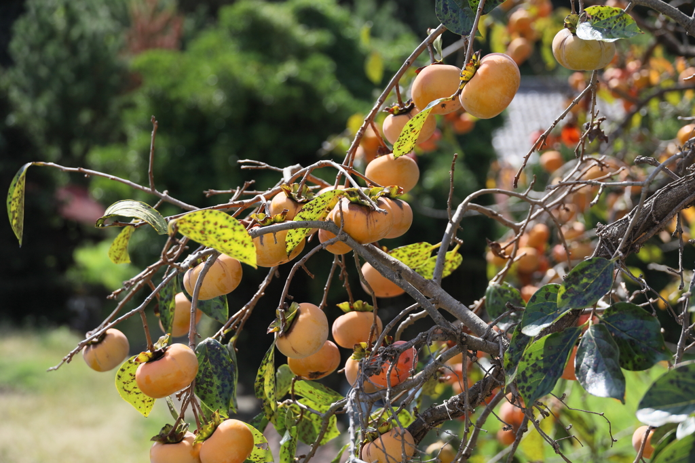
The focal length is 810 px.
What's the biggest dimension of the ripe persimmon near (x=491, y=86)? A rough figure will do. 7 cm
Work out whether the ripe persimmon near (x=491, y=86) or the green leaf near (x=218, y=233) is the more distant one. the ripe persimmon
